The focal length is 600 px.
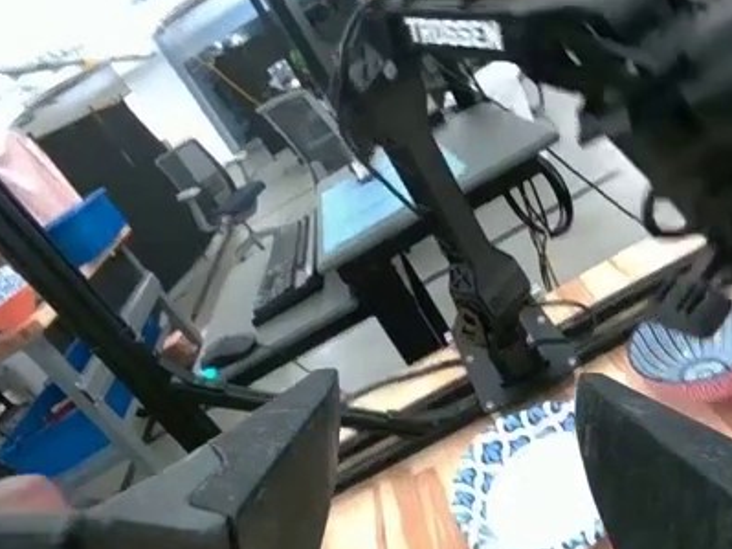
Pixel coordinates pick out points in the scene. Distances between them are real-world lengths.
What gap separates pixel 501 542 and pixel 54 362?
241.2 cm

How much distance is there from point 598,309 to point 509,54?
18.81 inches

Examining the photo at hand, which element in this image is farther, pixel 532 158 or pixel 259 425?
pixel 532 158

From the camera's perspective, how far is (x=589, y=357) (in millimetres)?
707

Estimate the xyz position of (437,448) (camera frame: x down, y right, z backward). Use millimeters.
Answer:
(218, 90, -734)

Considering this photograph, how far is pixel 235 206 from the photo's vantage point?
18.274 ft

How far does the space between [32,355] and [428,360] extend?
2.141 metres

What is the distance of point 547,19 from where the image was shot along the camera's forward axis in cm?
33.6

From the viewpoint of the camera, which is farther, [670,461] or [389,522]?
[389,522]

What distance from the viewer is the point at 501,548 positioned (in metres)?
0.544

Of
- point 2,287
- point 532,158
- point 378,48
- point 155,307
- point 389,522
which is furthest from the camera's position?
point 155,307

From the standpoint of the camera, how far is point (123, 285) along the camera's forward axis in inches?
137.86

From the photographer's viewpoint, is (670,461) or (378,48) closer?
(670,461)

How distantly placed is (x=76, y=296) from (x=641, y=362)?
592 millimetres

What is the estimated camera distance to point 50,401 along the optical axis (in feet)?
9.577

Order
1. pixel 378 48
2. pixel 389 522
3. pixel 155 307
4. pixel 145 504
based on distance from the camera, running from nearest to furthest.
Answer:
pixel 145 504
pixel 378 48
pixel 389 522
pixel 155 307

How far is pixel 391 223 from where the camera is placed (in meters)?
1.079

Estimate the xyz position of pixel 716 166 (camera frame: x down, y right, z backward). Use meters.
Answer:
(-0.064, 0.207, -0.341)

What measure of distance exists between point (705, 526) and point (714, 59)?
0.983ft

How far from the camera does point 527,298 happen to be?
0.707 m

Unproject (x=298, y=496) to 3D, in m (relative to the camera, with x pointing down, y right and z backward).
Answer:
(0.030, -0.009, -0.079)

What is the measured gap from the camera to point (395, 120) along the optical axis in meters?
0.555

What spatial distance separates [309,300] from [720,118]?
1.003m
